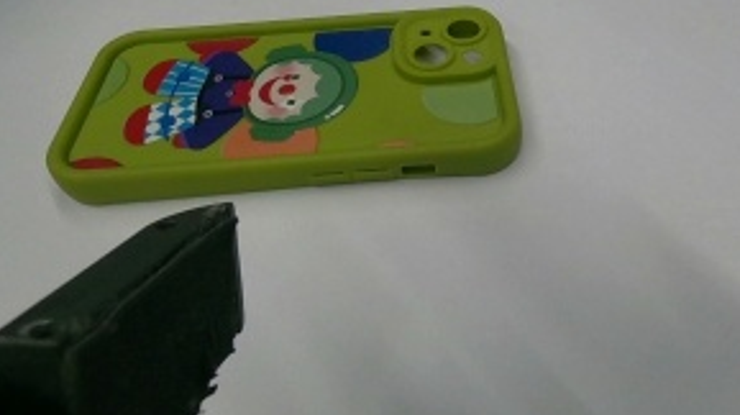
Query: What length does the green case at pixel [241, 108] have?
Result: 15.3 cm end to end.
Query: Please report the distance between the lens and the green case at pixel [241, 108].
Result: I'd estimate 18.9 cm.
